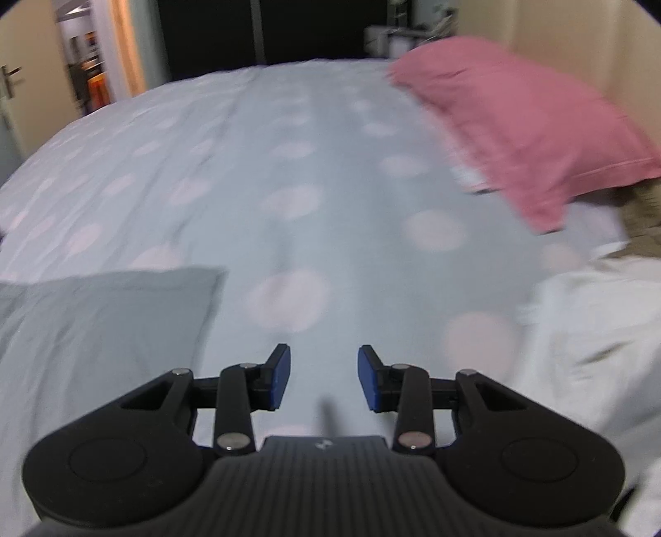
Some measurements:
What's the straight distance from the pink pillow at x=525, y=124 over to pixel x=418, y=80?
35.7 centimetres
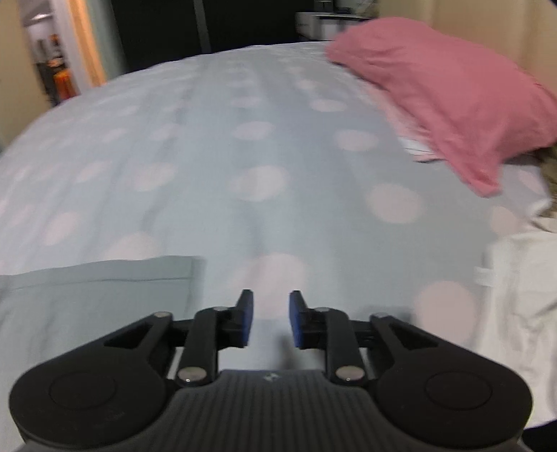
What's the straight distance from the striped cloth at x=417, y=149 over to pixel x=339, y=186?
18.0 centimetres
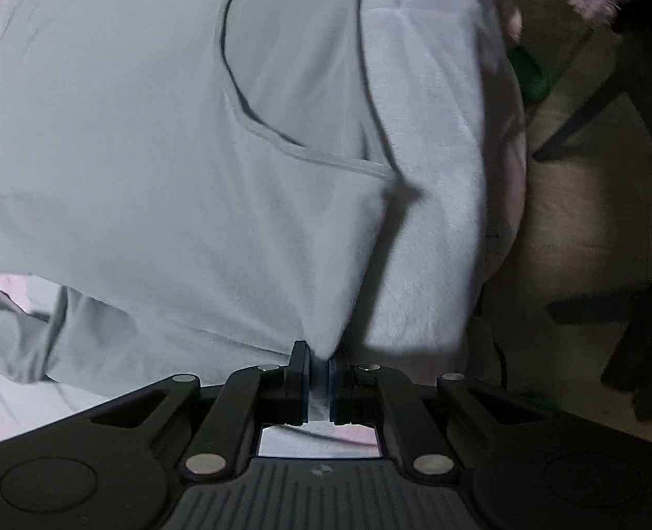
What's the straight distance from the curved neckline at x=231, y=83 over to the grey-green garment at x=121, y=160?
7.6 centimetres
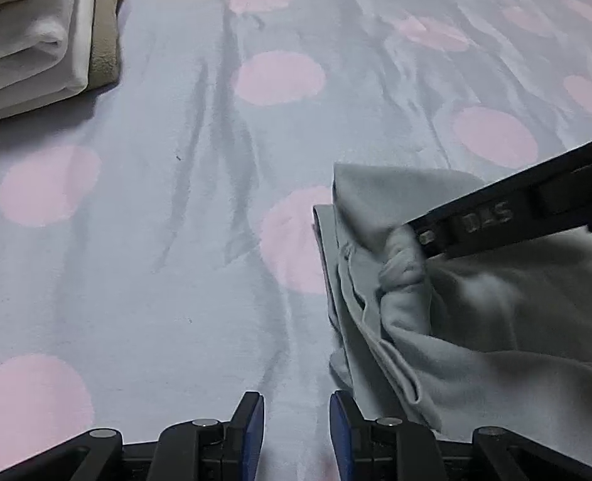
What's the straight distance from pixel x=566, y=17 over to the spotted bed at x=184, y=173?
56.9 centimetres
